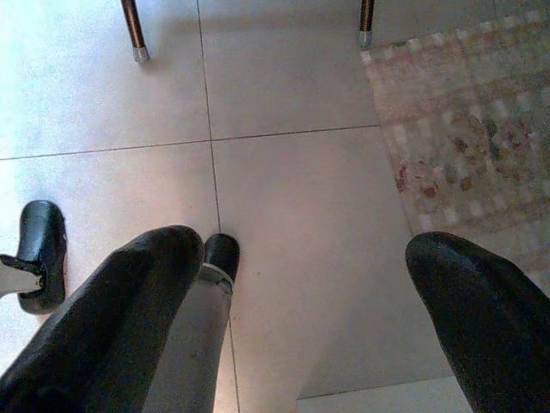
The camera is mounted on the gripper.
Do you think the surface at (135, 52) or the surface at (158, 268) is closer to the camera? Use a full sentence.
Between the surface at (135, 52) and the surface at (158, 268), the one more in the foreground is the surface at (158, 268).

Do you think the patterned rug at (464, 129) or the surface at (424, 248) is closer to the camera? Use a full sentence.
Between the patterned rug at (464, 129) and the surface at (424, 248), the one more in the foreground is the surface at (424, 248).

Measure the straight-line distance from the surface at (175, 26) to the patterned rug at (464, 129). Give it in cm. A rough figure will do. Use a full sentence.
Going straight from the surface at (175, 26) to the patterned rug at (464, 129) covers 60 cm.

What's the depth of the surface at (484, 240) in this frame? Give it in cm. A rough figure will do. Use a full sentence.
In camera coordinates, the surface at (484, 240) has a depth of 70 cm.

